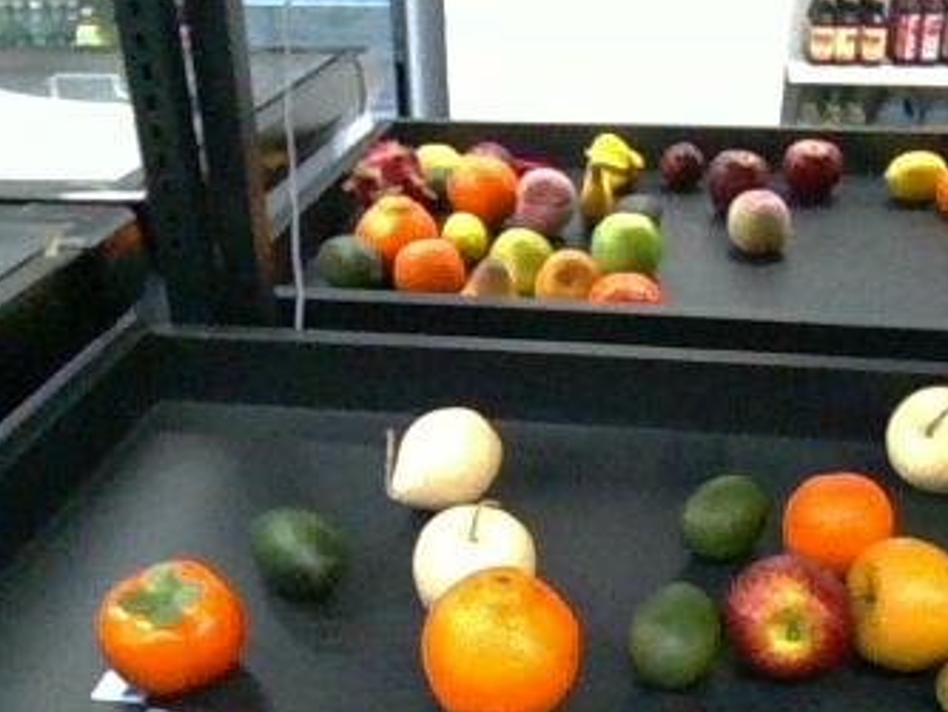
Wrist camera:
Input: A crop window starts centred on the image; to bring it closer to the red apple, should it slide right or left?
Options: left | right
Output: right
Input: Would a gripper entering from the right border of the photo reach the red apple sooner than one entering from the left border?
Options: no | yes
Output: yes
